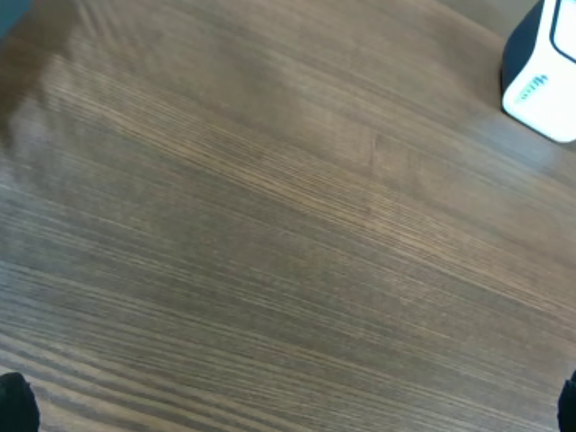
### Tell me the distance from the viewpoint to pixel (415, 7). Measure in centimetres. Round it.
53

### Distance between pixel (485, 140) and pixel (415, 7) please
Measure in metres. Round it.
0.19

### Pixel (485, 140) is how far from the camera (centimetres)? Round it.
43

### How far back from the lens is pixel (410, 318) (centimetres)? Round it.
28

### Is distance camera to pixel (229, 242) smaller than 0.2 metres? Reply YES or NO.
NO

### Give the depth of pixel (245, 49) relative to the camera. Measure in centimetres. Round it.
37

